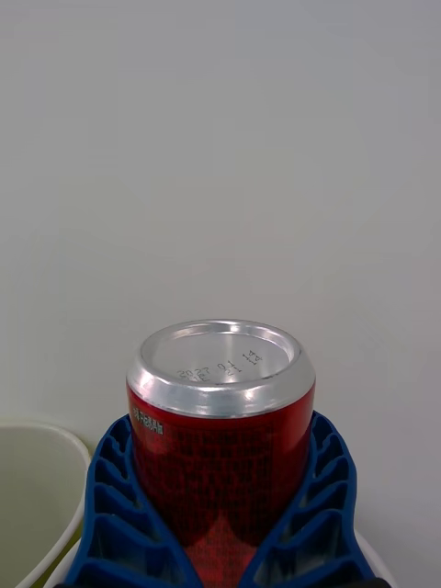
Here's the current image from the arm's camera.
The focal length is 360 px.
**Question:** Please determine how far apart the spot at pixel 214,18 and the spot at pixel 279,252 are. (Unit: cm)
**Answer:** 14.8 cm

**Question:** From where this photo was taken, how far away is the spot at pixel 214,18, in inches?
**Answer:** 8.6 in

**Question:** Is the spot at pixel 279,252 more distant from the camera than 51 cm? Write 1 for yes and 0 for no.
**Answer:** 0

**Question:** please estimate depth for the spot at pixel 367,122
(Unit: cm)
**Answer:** 20.3 cm

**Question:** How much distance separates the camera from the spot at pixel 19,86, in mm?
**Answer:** 275 mm

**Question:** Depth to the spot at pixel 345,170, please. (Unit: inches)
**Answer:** 8.3 in

